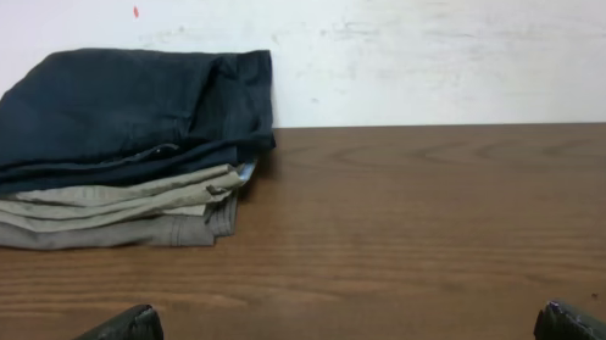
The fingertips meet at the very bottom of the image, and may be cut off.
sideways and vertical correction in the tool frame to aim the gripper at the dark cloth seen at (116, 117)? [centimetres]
Left: 24.6 centimetres and down: 4.7 centimetres.
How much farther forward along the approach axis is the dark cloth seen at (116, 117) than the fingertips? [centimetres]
32.9 centimetres.
